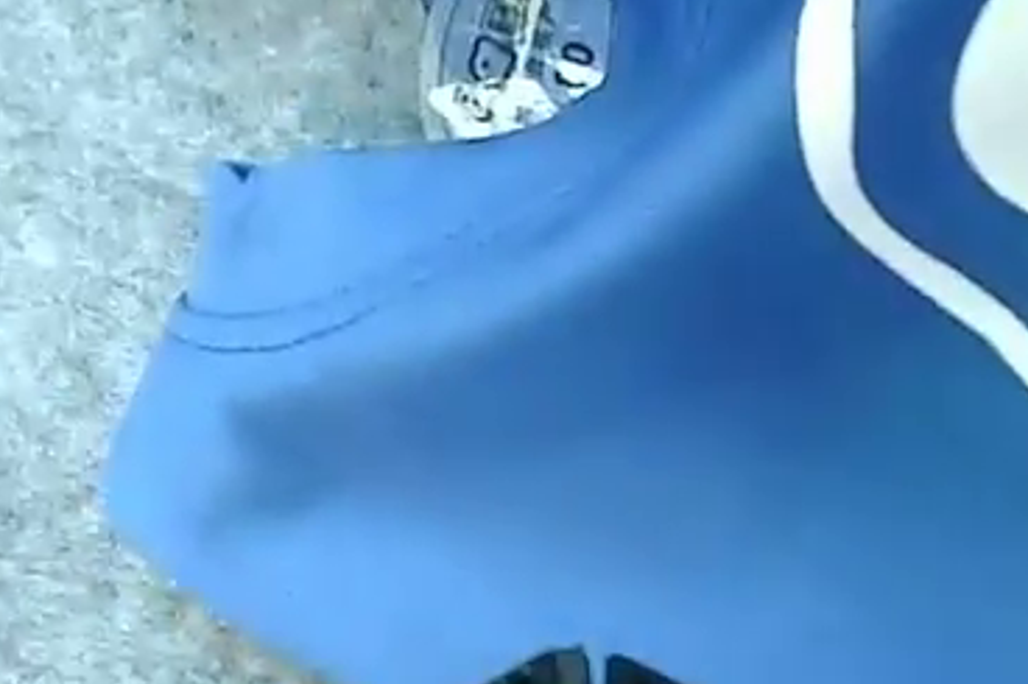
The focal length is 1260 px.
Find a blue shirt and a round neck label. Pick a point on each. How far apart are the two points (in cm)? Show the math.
Blue shirt: pixel (1007, 350), depth ≈ 14.3 cm
Round neck label: pixel (515, 54), depth ≈ 16.1 cm
Gap in the image plane ≈ 7.0 cm
Depth gap = 16.1 − 14.3 = 1.8 cm
Distance = √(gap in the image plane² + depth gap²) = √(7.0² + 1.8²) = 7.2 cm
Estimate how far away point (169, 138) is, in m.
0.189
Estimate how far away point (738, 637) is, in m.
0.166
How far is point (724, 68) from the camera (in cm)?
12.4
